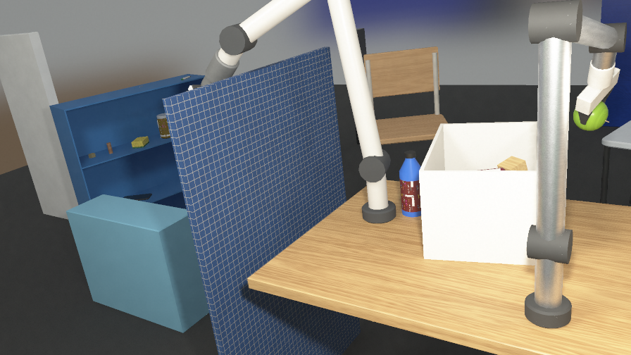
Depth of the surface at (486,156) from the viewer?
a. 1.5 metres b. 0.7 metres c. 0.2 metres d. 0.3 metres
a
camera to the bottle at (410,186) distance pls
a. 0.8 metres b. 2.6 metres c. 4.7 metres d. 1.5 metres
d
I'd like to know how much farther the surface at (414,216) is than the surface at (576,9) from where the camera is.
a. 0.3 metres b. 0.7 metres c. 0.2 metres
b
The surface at (244,294) is how far from the surface at (486,156)?
a. 1.3 metres b. 0.8 metres
b
Tell me the distance from the camera to the surface at (553,155).
a. 0.9 metres b. 1.7 metres
a
Give the depth of the surface at (363,163) relative to the camera.
a. 0.9 metres b. 1.4 metres
b
